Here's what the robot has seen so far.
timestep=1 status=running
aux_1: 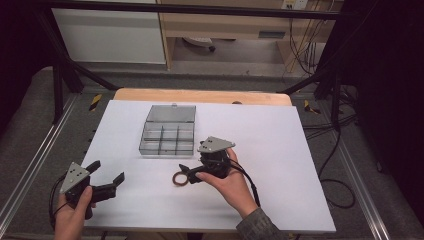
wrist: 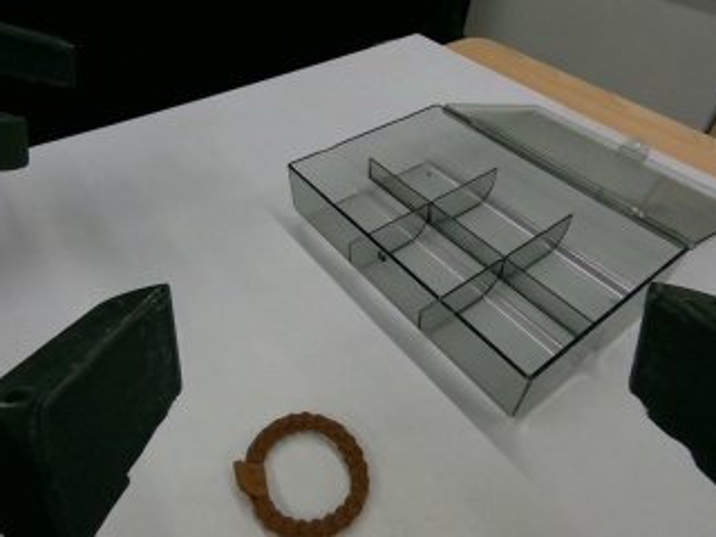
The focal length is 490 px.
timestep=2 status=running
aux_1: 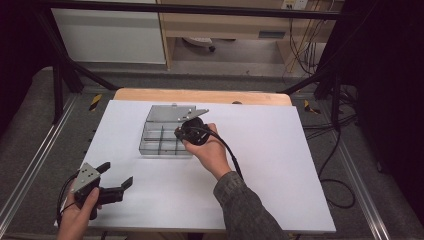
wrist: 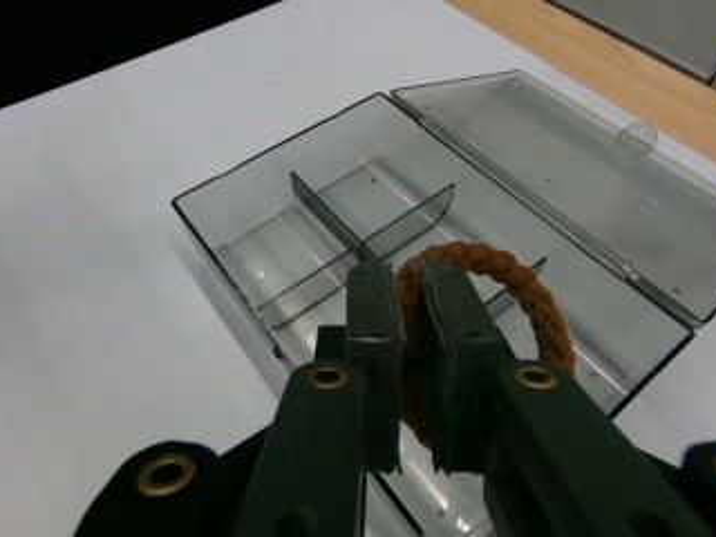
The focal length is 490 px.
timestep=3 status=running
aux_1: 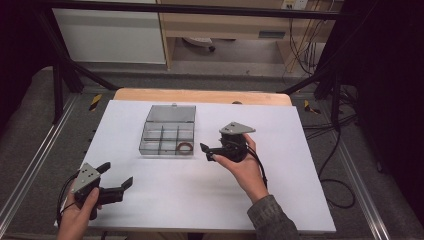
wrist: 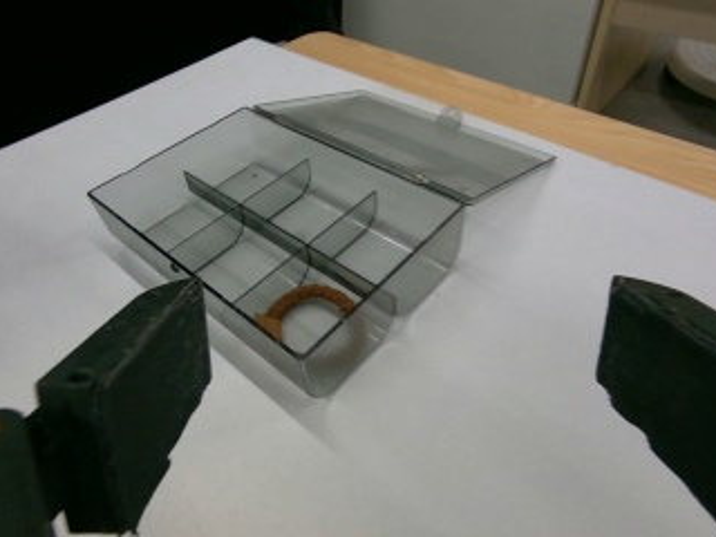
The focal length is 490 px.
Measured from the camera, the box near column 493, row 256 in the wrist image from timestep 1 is 10.6 inches away.
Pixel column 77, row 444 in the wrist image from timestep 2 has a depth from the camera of 7.9 inches.
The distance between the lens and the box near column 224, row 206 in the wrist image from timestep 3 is 12.5 inches.
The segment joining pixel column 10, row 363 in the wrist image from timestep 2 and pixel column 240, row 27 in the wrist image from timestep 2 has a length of 11.2 inches.
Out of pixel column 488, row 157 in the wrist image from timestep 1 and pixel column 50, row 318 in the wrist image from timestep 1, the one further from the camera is pixel column 488, row 157 in the wrist image from timestep 1.
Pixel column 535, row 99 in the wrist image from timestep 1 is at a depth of 16.9 inches.
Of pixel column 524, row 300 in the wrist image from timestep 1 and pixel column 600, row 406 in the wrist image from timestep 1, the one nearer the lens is pixel column 600, row 406 in the wrist image from timestep 1.
